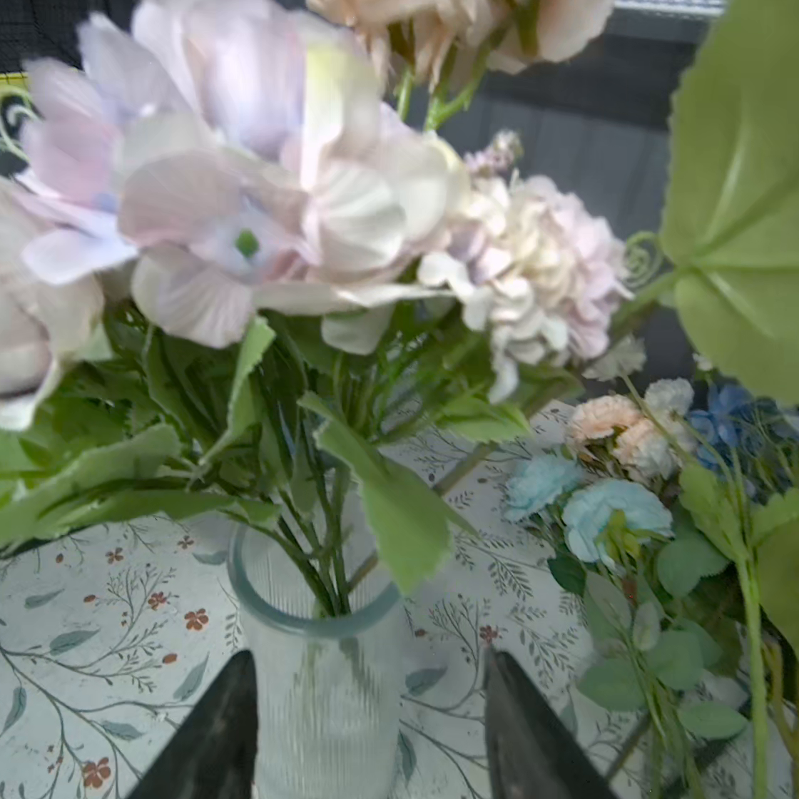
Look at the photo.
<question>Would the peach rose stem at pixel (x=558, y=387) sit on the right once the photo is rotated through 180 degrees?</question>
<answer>No</answer>
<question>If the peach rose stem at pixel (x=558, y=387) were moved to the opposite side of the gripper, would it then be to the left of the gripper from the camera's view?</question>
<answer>Yes</answer>
